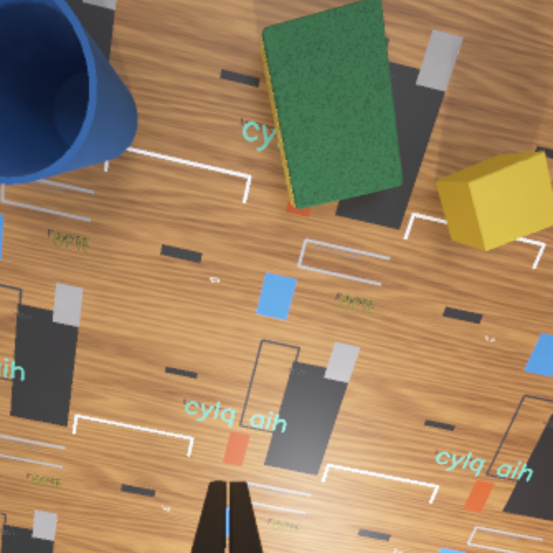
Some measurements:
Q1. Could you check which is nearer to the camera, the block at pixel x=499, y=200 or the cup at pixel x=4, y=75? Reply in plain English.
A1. That would be the cup.

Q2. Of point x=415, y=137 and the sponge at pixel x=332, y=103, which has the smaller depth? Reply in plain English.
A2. The sponge at pixel x=332, y=103 is closer.

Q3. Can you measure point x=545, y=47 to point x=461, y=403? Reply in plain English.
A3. My estimate is 25.0 centimeters.

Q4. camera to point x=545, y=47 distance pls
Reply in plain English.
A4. 27.4 centimeters or so.

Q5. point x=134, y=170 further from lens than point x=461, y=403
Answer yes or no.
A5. no

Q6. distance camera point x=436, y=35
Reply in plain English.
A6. Roughly 26.6 centimeters from the viewpoint.

